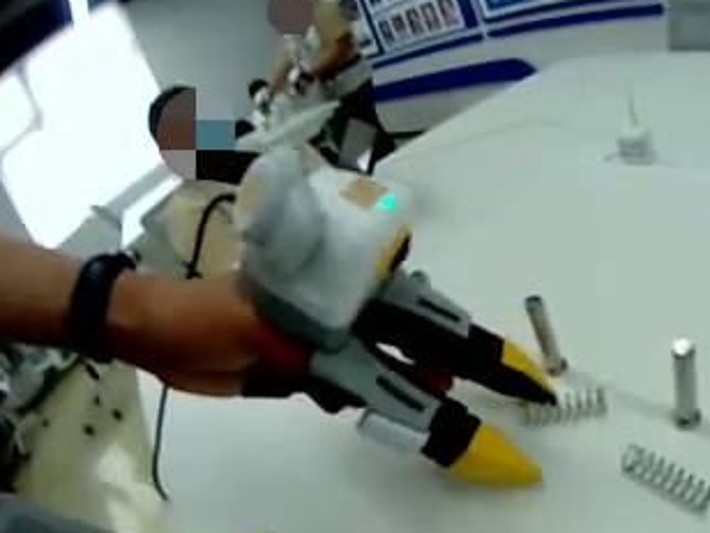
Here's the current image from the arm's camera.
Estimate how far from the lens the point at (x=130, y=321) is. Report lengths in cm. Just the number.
24.5
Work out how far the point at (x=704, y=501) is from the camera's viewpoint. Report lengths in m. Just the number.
0.160
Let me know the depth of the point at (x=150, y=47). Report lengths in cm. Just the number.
383.5
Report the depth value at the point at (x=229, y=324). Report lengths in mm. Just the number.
232
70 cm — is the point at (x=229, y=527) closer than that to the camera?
yes
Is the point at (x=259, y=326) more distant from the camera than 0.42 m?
no
